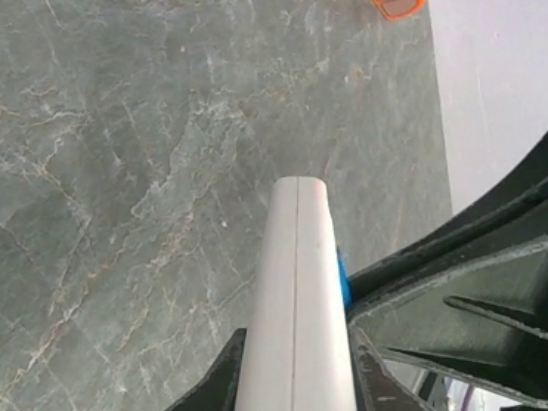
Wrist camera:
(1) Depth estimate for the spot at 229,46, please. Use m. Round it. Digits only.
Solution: 0.30
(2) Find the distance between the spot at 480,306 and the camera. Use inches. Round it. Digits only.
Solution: 8
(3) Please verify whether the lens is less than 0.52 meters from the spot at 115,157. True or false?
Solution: True.
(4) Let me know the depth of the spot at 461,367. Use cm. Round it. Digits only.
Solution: 20
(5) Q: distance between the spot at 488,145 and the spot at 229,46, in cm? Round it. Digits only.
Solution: 48
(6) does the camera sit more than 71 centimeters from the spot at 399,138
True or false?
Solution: False.
